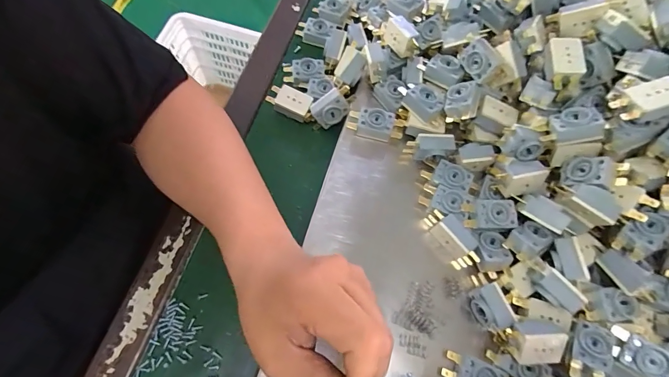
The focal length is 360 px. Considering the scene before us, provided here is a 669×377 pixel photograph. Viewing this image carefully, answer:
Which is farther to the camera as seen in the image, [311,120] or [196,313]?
[311,120]

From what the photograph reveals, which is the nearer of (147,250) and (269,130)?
(147,250)

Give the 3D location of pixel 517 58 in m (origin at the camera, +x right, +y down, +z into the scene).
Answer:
(0.181, -0.129, 0.353)

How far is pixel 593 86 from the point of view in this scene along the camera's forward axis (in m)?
0.337

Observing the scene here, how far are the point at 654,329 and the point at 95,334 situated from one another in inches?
19.37

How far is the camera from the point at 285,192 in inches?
14.75

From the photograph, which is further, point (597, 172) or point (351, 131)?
point (351, 131)

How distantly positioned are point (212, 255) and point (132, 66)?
181 mm

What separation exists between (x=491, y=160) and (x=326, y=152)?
16.9 cm

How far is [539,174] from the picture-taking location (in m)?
0.327

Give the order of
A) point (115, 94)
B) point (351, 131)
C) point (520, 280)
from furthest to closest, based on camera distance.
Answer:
point (351, 131) > point (520, 280) > point (115, 94)

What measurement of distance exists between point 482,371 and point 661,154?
0.240 m

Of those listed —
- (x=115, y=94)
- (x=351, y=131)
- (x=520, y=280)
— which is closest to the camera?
(x=115, y=94)

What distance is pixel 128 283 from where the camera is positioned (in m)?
0.334

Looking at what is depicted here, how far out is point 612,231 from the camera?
319 millimetres

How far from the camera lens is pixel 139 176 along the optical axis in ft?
1.082

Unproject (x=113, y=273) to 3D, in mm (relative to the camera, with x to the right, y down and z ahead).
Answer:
(-204, 78, 328)

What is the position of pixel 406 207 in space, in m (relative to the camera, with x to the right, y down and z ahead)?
(0.073, 0.019, 0.356)

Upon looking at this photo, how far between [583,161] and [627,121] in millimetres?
45

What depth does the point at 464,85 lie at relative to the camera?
0.351m

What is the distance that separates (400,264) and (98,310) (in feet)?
0.913

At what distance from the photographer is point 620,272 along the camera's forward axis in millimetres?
301

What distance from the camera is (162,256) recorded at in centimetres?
34.1
